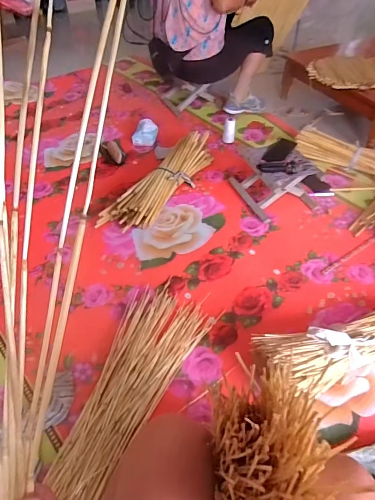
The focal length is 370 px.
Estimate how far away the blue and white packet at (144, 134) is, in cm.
175.0
